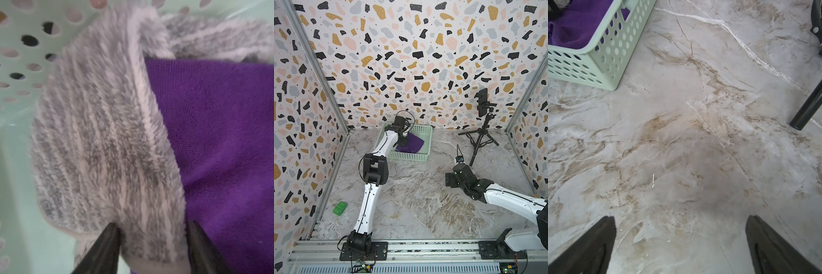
the purple cloth at (269, 154) depth value (centimetres) = 8.7
the fluffy grey striped dishcloth at (98, 142) depth (from camera) (centimetres) = 9.6
far object the spot at pixel (76, 242) vs the spot at pixel (256, 60) = spot at pixel (76, 242)
distance the spot at pixel (94, 209) to the purple cloth at (269, 154) (centimetres) = 11.7
the spot at pixel (244, 45) depth estimate (centimetres) = 8.9
direct distance the fluffy grey striped dishcloth at (98, 142)–the spot at pixel (233, 263) (centimetres) = 11.6
real distance the spot at pixel (256, 60) to the spot at pixel (76, 242) (centimetres) = 19.0
